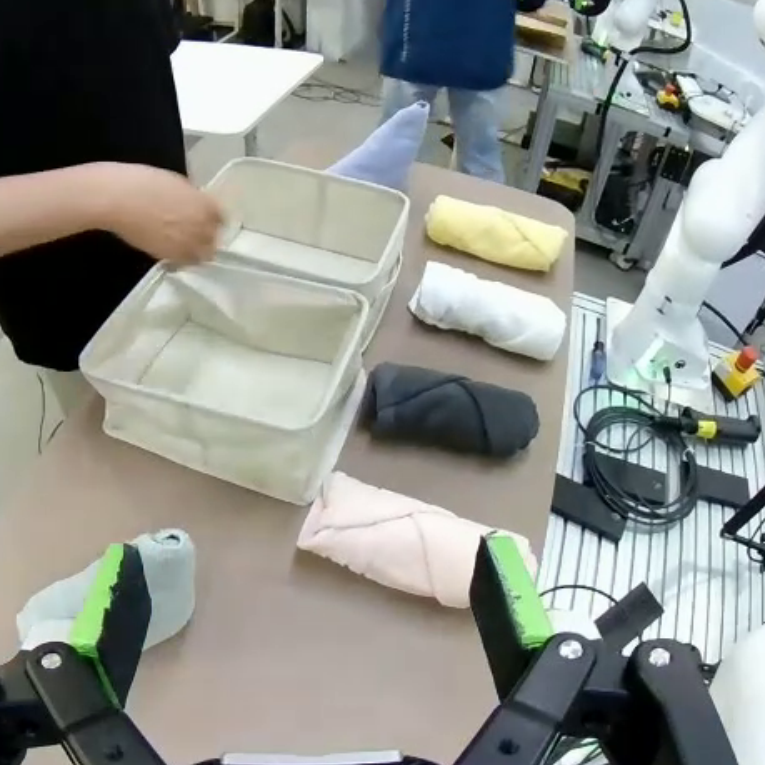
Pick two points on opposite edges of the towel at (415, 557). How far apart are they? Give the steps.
True size ≈ 9.1 cm
Edge pixels: (404, 590), (434, 505)
Size in pixels = √((434 − 404)² + (590 − 505)²) = 90 px
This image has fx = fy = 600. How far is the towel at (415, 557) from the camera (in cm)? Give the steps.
Depth = focal length × true size / size in pixels = 600 × 9.1 / 90 = 60.7 cm
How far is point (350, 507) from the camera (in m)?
0.588
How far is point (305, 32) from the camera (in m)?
3.953
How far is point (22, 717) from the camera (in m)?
0.089
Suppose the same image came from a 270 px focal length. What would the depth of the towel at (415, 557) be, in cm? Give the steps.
Depth = focal length × true size / size in pixels = 270 × 9.1 / 90 = 27.3 cm
